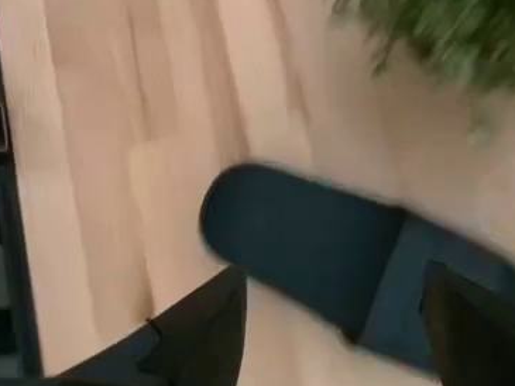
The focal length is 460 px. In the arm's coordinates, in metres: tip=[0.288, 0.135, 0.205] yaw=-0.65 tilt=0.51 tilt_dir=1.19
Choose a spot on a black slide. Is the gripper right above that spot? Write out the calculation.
Black slide: pixel (335, 247)
Where the gripper would land: (347, 273)
Offset right in the image ≈ -0.008 m
Offset up in the image ≈ 0.017 m
Image right, in the arm's axes = (cos(yaw), sin(yaw)) = (cos(-0.65), sin(-0.65)) = (0.796, -0.605)
Image up, in the arm's axes = (-sin(yaw), cos(yaw)) = (0.605, 0.796)
Move = offset right × image right + offset up × image up = -0.008 × (0.796, -0.605) + 0.017 × (0.605, 0.796) = (0.004, 0.018) m
Goal = tip + move = (0.288, 0.135) + (0.004, 0.018) = (0.292, 0.153) m
Length of the move = √(0.004² + 0.018²) = 0.018 m
Lined up (within 0.02 m)? 0.018 < 0.02, so yes
